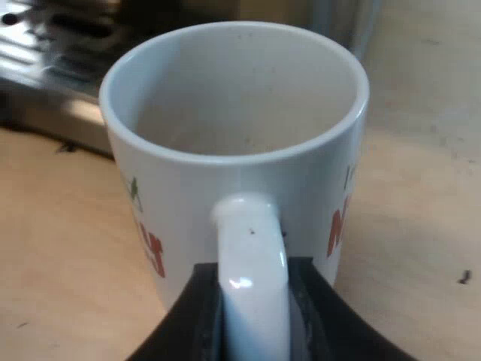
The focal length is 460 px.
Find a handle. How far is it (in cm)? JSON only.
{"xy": [252, 265], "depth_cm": 10.2}
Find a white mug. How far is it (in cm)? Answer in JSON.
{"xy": [234, 118], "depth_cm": 18.8}
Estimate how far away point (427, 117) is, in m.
0.420
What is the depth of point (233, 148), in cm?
19.5
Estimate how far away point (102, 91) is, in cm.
14.0
